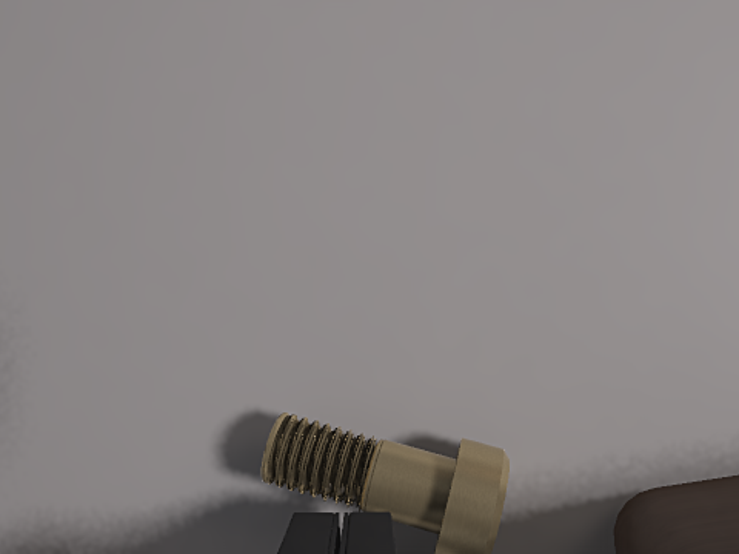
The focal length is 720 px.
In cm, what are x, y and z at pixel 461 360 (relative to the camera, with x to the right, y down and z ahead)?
(2.1, 1.9, 16.2)

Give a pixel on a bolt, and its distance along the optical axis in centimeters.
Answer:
[394,480], 14.3 centimeters

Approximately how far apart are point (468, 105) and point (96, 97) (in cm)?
9.2

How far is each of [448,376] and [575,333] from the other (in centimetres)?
2.9

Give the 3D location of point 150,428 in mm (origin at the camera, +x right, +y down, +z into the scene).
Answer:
(-53, 37, 172)

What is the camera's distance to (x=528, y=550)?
15.8 cm

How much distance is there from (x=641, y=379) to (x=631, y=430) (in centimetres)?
1.1

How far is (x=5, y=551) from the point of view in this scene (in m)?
0.177

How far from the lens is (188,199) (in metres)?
0.173

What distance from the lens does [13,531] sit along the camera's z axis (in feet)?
0.580

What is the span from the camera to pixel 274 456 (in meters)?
0.148

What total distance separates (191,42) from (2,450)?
0.111 m

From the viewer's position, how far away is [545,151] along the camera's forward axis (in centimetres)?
16.0

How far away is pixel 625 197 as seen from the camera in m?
0.157

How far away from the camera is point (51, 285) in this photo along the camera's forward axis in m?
0.177
